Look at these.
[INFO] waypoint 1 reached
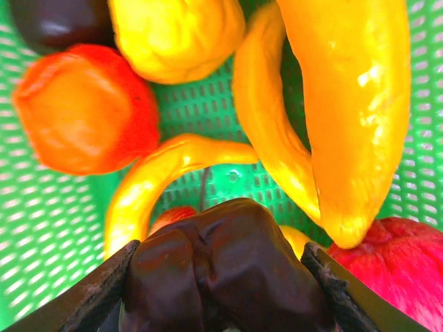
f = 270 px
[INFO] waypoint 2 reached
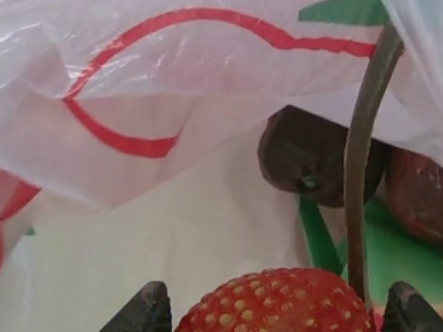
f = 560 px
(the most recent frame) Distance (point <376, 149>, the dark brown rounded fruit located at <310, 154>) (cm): 3
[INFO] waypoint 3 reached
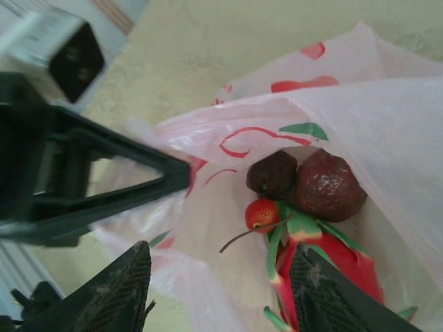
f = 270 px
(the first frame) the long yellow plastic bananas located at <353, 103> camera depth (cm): 9
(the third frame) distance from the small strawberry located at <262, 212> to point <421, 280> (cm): 17
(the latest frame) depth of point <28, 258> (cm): 50
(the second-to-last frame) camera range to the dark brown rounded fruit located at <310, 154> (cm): 22
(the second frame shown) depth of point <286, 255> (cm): 29
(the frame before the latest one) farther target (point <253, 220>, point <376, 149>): point <253, 220>
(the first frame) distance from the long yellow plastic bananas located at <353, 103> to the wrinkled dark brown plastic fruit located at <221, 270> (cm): 7
